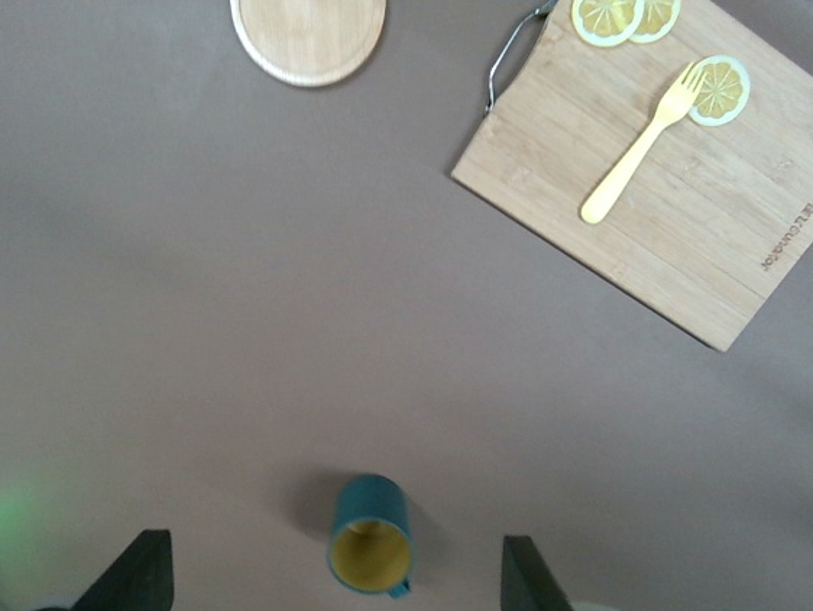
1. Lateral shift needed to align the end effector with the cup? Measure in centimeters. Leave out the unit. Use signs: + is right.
+0.7
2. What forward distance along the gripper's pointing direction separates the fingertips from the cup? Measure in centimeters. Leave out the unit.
40.0
